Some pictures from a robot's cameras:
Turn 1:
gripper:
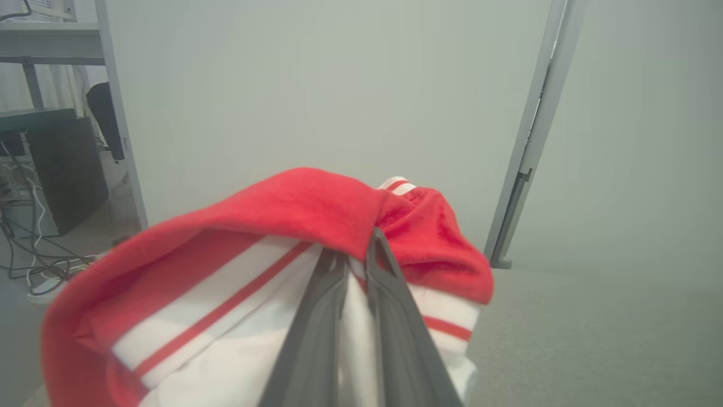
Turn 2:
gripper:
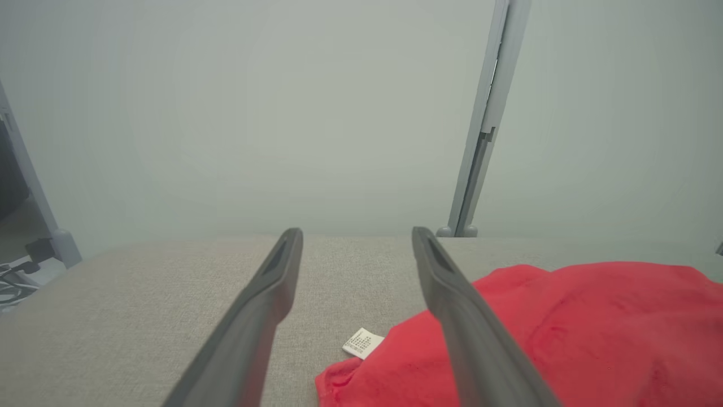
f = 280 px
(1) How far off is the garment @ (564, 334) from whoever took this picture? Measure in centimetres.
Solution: 20.7 centimeters
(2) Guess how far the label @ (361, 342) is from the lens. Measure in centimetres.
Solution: 24.3 centimeters
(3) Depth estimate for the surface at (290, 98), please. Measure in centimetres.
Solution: 57.3 centimeters
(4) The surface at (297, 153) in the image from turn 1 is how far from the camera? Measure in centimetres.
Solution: 70.3 centimeters
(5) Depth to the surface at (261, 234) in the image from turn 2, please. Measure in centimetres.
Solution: 70.3 centimeters
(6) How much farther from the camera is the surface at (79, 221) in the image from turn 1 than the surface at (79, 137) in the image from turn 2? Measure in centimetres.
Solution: 79.9 centimeters
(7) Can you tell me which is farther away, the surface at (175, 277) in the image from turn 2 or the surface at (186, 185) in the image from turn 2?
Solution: The surface at (186, 185) in the image from turn 2
